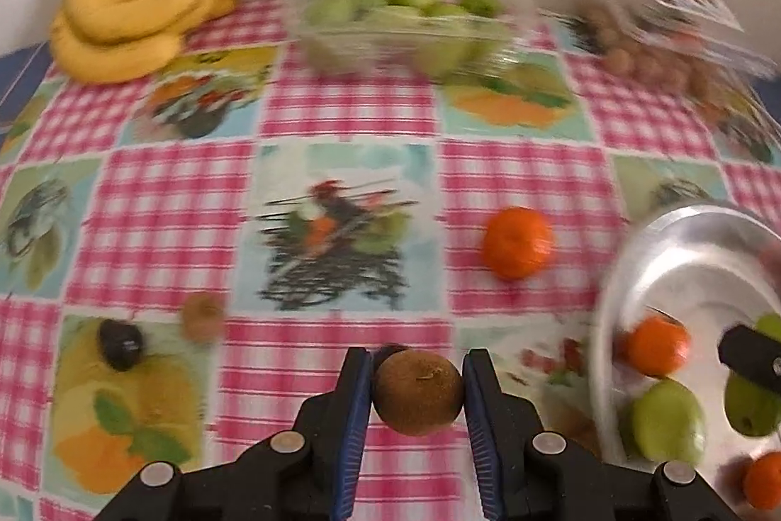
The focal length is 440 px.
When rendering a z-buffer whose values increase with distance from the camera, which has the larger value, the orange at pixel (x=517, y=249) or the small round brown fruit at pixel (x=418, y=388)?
the orange
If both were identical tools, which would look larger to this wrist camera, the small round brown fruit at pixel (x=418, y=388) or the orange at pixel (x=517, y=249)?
the small round brown fruit
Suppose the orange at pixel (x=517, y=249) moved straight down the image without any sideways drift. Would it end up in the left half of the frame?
no
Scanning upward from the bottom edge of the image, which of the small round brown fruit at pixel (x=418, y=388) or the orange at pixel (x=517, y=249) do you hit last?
the orange
